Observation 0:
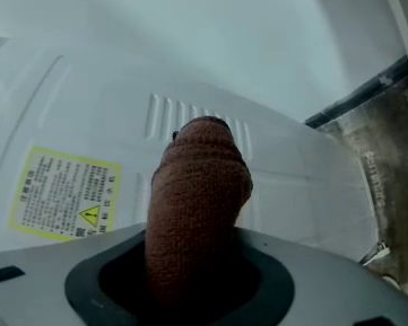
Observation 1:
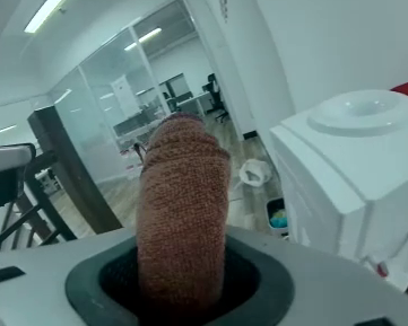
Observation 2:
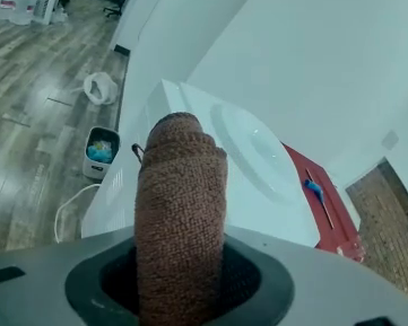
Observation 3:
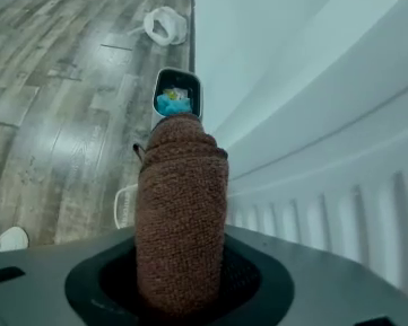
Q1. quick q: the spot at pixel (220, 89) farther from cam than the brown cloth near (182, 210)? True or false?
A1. True

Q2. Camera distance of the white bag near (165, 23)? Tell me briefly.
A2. About 34.9 inches.

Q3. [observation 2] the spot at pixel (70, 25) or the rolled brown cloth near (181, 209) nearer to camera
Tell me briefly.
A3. The rolled brown cloth near (181, 209) is closer to the camera.

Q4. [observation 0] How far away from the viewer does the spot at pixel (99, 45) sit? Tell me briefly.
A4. It's 11.1 inches away.

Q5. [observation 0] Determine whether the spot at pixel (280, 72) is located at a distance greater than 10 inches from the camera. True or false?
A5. True

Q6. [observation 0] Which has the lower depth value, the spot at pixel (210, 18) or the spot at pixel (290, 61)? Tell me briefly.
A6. The spot at pixel (210, 18) sits closer.

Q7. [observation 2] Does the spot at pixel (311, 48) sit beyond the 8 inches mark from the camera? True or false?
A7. True

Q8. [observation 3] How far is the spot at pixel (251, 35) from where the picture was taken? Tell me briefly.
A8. 12.7 inches or so.

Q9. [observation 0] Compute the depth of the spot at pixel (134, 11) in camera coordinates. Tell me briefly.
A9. 8.8 inches from the camera.

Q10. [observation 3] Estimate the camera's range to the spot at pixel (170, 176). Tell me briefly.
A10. That's 2.7 inches.

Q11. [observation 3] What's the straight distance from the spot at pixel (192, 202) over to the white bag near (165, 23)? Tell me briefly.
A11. Looks like 49.6 inches.

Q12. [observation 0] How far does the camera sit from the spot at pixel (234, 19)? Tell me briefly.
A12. About 9.9 inches from the camera.

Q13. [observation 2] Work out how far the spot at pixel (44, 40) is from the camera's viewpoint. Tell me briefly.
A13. It's 39.8 inches away.

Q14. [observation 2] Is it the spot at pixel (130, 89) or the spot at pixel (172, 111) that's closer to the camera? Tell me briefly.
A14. Closer: the spot at pixel (172, 111)

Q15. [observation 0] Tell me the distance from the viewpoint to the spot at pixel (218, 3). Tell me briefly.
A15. It's 8.7 inches away.

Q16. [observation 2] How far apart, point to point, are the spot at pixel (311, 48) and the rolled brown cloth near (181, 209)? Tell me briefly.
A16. Roughly 25.1 inches.

